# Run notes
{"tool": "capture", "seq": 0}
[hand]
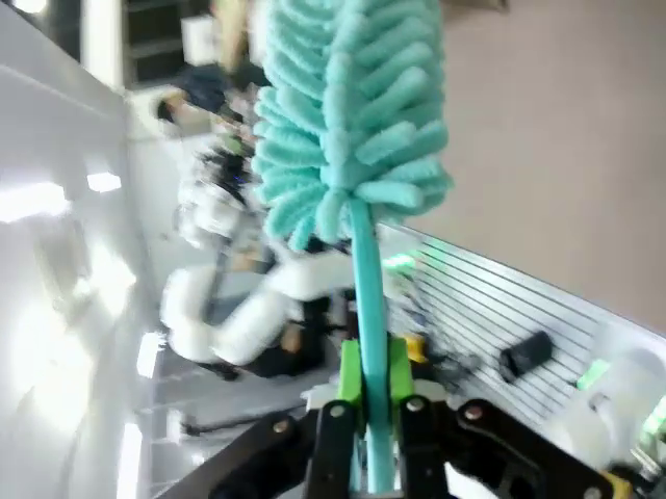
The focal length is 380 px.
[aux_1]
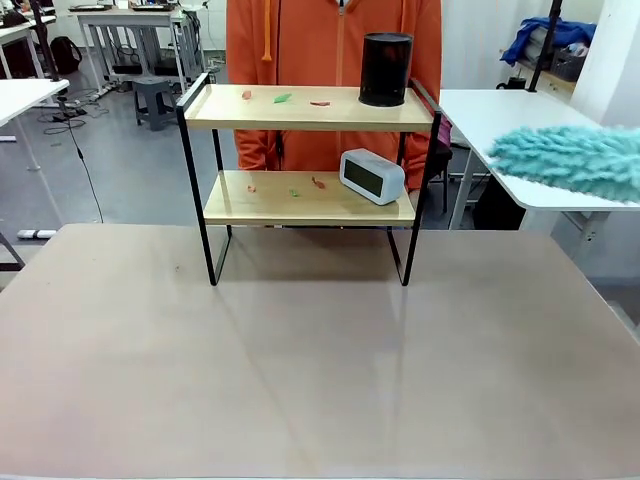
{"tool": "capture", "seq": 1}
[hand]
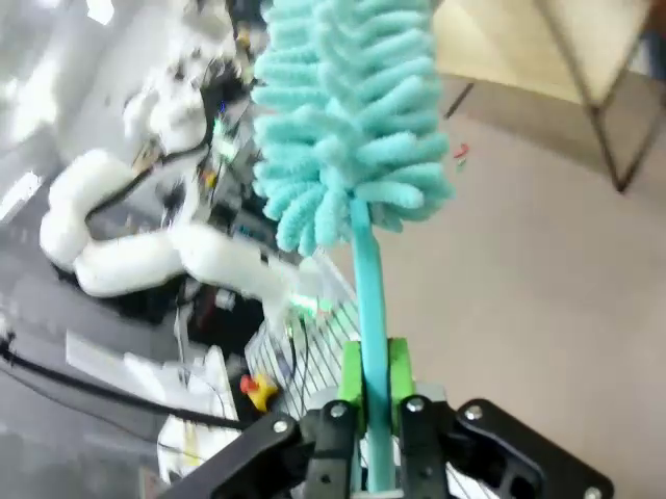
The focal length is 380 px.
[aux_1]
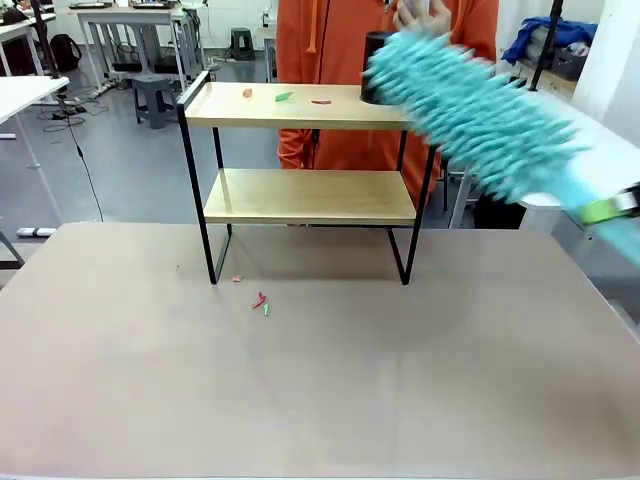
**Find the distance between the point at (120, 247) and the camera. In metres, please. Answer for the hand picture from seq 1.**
0.755

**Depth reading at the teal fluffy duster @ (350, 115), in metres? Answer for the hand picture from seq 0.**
0.140

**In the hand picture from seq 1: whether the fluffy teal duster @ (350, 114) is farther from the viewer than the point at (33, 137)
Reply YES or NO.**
NO.

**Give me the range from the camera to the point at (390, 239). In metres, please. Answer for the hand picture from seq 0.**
1.082

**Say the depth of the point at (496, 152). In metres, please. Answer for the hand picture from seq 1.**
0.545

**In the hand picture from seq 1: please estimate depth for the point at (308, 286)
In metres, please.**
0.964

